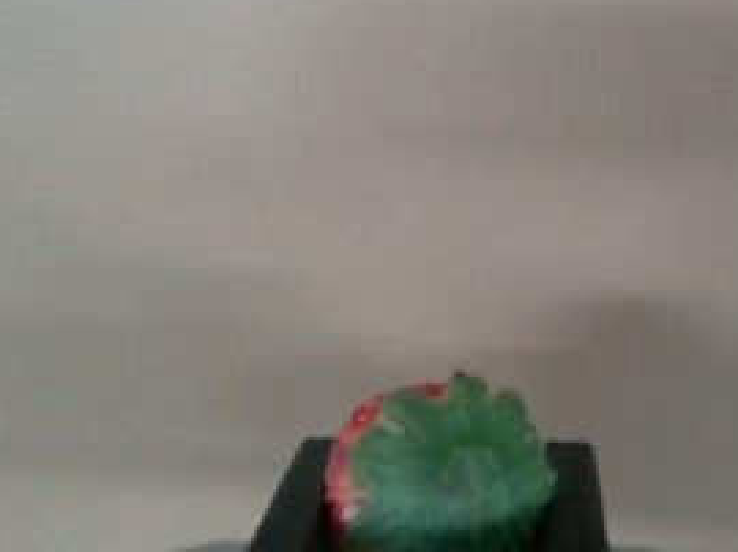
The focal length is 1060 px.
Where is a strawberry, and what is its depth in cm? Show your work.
Location: (438, 471)
Opposite edges: (326, 497), (548, 497)
Apparent size = 548 - 326 = 222 px
Actual size ~ 2.8 cm
Distance from the camera = focal length * actual size / apparent size = 1060 * 2.8 / 222 = 13.4 cm
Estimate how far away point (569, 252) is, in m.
0.207
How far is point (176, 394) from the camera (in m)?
0.217
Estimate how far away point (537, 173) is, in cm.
20.4
